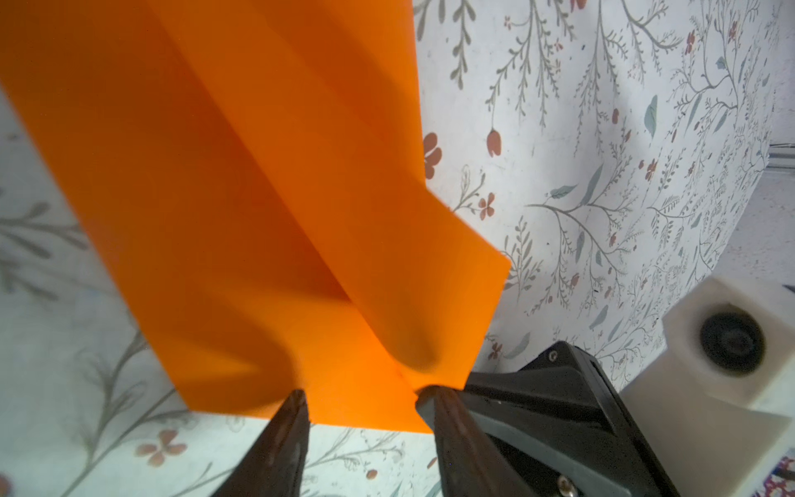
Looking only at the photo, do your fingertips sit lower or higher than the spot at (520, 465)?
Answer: higher
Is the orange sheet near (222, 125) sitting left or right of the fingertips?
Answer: left
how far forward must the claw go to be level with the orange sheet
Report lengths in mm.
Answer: 15 millimetres
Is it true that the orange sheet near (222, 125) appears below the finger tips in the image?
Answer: no
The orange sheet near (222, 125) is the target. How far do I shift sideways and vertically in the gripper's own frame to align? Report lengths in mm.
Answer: left: 37 millimetres / up: 82 millimetres
